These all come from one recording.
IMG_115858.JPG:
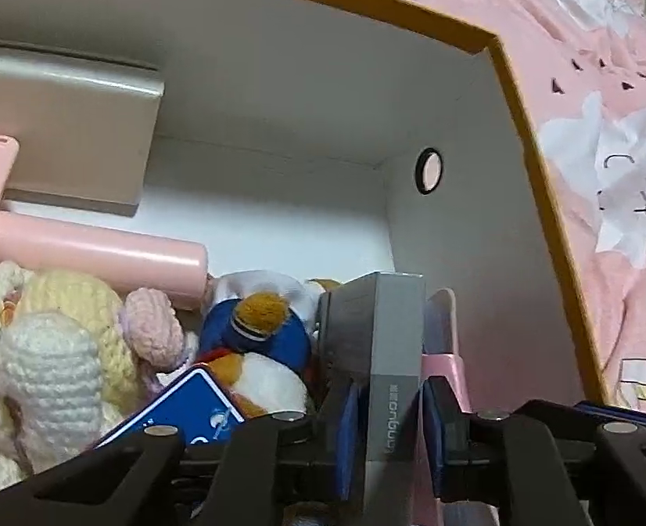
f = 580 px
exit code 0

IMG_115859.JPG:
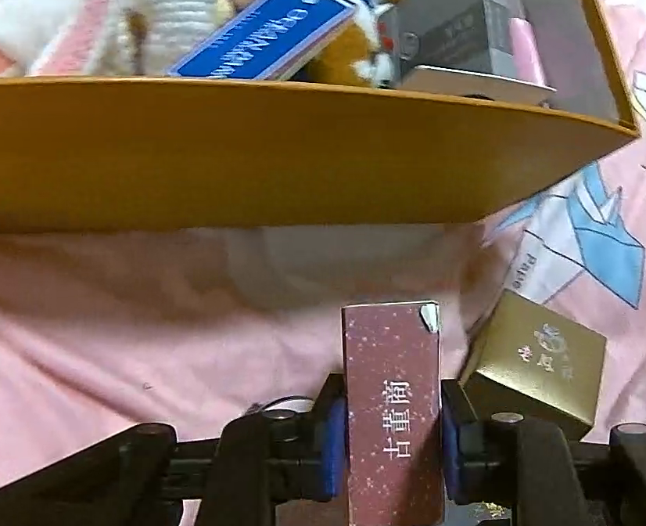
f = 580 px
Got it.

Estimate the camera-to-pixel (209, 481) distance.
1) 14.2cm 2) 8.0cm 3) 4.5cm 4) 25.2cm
2)

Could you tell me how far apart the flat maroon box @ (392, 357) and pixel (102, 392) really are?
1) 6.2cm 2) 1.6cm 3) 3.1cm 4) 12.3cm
4)

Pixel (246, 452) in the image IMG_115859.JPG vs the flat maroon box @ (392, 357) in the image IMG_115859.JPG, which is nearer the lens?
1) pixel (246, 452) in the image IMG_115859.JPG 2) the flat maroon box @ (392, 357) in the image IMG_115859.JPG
1)

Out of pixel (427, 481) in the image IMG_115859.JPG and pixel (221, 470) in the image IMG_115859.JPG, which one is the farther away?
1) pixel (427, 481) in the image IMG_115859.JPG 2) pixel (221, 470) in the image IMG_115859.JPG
1)

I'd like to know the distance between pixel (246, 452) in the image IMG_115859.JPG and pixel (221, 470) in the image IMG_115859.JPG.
0.7cm.

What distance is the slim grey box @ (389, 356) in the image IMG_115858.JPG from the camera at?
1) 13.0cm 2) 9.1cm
1)

